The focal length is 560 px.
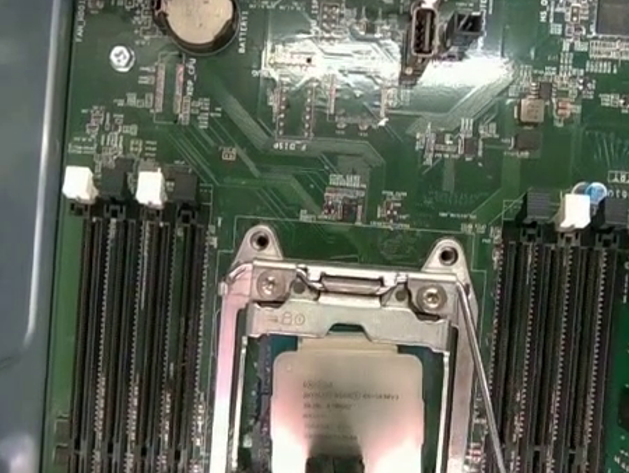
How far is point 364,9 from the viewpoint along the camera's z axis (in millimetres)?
167

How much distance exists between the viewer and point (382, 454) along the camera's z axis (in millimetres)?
156

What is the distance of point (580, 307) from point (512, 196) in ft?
0.122

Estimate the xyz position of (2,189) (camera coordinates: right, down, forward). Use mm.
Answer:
(-82, -12, 142)

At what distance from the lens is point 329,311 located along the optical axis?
159 mm

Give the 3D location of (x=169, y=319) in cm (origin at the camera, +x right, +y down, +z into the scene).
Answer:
(-4.3, 2.5, 16.5)

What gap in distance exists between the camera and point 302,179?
16.6 centimetres

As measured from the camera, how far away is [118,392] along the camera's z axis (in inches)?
6.42

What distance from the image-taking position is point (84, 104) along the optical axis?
0.168 meters

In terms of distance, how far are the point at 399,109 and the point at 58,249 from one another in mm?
110

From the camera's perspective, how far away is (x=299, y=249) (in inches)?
6.54

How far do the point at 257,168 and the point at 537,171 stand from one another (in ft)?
0.272

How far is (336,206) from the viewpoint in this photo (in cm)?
16.6

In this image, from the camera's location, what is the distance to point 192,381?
163mm

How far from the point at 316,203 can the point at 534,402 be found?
0.283 ft

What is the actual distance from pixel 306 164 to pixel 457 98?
0.049 m

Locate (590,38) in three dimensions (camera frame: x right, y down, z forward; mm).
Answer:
(82, -58, 166)

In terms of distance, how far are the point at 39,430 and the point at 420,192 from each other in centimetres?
13.6
